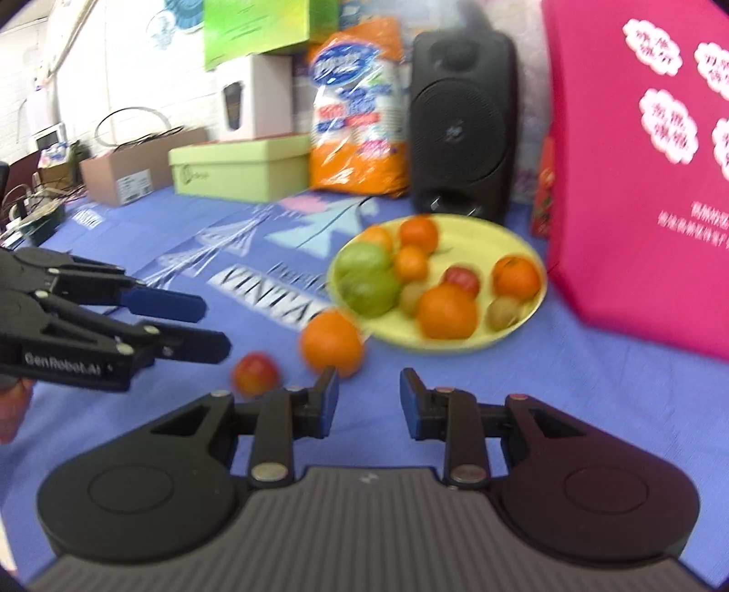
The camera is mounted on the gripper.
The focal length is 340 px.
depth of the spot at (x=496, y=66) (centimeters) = 27.2
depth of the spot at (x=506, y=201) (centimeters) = 34.8
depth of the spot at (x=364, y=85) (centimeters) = 40.6
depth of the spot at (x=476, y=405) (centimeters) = 8.5
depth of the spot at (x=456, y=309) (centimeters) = 21.2
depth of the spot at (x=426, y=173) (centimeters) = 37.2
